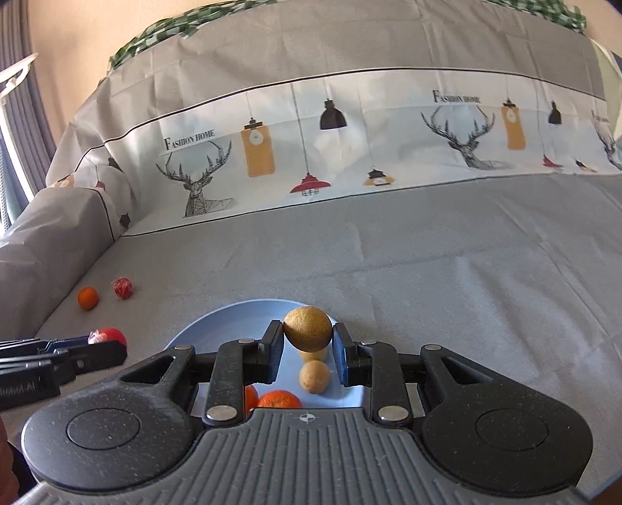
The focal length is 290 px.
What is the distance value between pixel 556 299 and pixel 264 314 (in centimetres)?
34.0

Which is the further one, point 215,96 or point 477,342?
point 215,96

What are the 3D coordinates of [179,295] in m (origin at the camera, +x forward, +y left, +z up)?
(0.383, 0.181, -0.049)

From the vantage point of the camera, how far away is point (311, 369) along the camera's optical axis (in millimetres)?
230

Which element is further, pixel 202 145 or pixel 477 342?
pixel 202 145

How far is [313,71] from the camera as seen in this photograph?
52.8 cm

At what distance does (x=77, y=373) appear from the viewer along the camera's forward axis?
0.427 ft

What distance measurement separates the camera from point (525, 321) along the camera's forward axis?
0.239 meters

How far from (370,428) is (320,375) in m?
0.183

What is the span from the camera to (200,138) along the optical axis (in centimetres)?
59.4

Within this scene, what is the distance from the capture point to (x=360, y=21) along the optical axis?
0.474 m

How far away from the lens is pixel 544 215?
0.369m

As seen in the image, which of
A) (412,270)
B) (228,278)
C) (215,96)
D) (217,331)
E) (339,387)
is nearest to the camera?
(339,387)

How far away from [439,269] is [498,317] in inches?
3.92

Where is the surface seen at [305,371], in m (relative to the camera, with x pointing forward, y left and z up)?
(0.231, 0.002, -0.092)

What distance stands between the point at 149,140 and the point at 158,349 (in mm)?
520

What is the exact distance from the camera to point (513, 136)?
1.751 ft
